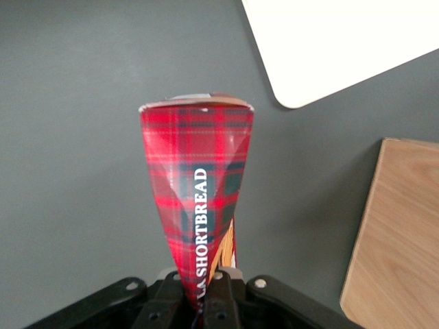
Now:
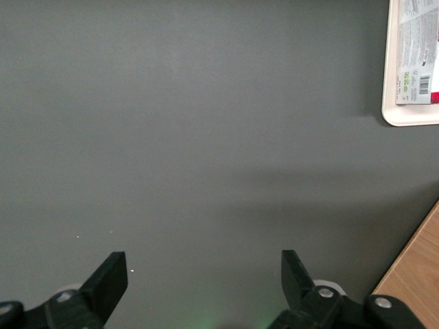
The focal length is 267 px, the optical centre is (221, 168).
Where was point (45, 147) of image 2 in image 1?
out of view
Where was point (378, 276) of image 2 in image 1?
[344, 267]
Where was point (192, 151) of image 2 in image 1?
[84, 214]
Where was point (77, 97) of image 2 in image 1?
out of view
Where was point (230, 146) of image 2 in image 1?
[123, 194]
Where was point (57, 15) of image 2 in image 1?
out of view
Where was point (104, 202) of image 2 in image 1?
[13, 303]
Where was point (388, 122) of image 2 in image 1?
[287, 106]
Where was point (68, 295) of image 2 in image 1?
on the gripper
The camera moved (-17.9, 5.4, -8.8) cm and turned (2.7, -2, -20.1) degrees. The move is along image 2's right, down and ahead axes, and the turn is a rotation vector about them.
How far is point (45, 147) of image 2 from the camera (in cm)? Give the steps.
Match in image 1: out of view, so can't triangulate
Depth ≈ 56.9 cm
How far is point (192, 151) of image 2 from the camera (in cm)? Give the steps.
Match in image 1: (84, 214)
Lens distortion: small
Corrected for the turn = (84, 214) rotated by (-2.7, 2, 20.1) degrees = (85, 178)
Parallax in x = 85 − 192 = -107 px
Pixels from centre = 85 − 221 = -136 px
Depth = (focal length × move right − pixels from centre × move ahead) / parallax = (267 × (-17.9) − (-136) × (-8.8)) / (-107) = (-4779.3 − 1196.8) / (-107) = -5976.1 / (-107) = 55.9 cm
